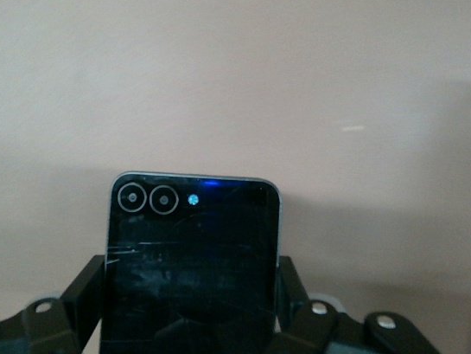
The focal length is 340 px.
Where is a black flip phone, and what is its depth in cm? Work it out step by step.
Pixel: (192, 259)
Edges: (106, 262), (276, 270)
Apparent size = √((276 − 106)² + (270 − 262)²) = 170 px
True size ≈ 7.2 cm
Distance from the camera = focal length × true size ÷ apparent size = 340 × 7.2 ÷ 170 = 14.4 cm
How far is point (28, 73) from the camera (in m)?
0.22
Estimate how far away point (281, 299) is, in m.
0.14
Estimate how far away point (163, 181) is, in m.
0.14
